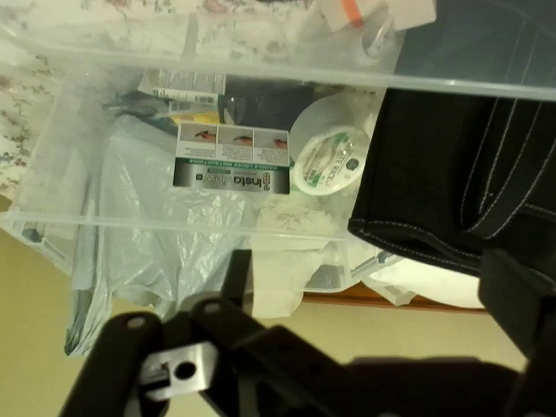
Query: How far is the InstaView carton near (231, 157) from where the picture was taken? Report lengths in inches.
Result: Approximately 22.0 inches.
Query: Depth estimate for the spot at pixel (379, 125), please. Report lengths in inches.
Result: That's 17.4 inches.
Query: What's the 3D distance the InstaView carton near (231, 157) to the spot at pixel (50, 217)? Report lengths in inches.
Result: Close to 8.9 inches.
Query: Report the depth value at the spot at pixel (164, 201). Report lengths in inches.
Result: I'd estimate 27.3 inches.
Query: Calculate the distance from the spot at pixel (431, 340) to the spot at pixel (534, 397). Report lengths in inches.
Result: That's roughly 55.0 inches.
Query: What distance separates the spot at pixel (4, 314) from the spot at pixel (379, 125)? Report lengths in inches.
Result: Estimated: 51.7 inches.
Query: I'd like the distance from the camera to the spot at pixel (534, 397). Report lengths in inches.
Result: It's about 2.9 inches away.
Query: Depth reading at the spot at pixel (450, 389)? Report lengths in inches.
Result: It's about 3.4 inches away.
